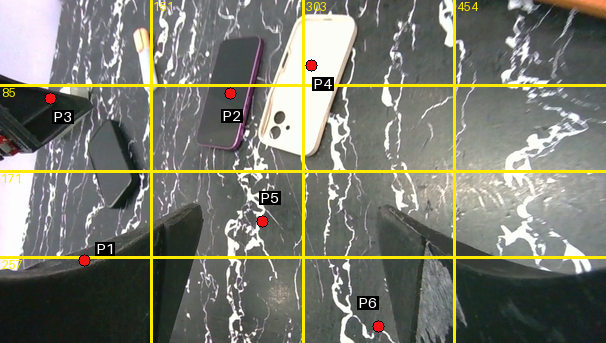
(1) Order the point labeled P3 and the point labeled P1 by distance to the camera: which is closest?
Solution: That would be the point labeled P1.
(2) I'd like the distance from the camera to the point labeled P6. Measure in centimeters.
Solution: Roughly 26.6 cm.
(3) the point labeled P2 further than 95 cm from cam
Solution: nope
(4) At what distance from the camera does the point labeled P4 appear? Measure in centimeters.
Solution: Maybe 33.7 cm.
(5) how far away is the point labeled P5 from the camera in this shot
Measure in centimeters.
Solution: Looks like 34.3 cm.
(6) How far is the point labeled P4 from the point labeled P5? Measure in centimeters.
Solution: 18.0 cm
